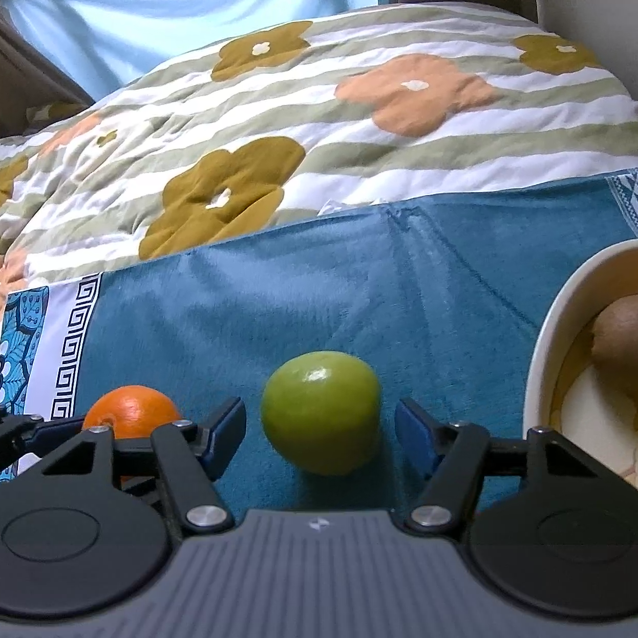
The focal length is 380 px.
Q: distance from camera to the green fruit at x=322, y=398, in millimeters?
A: 118 millimeters
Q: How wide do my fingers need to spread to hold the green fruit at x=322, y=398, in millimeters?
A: 40 millimeters
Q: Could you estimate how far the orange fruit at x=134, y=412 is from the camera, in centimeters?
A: 15.7 centimeters
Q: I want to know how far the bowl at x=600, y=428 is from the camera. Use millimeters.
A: 136 millimeters
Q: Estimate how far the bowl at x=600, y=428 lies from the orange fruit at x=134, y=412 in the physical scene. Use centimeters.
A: 21.7 centimeters
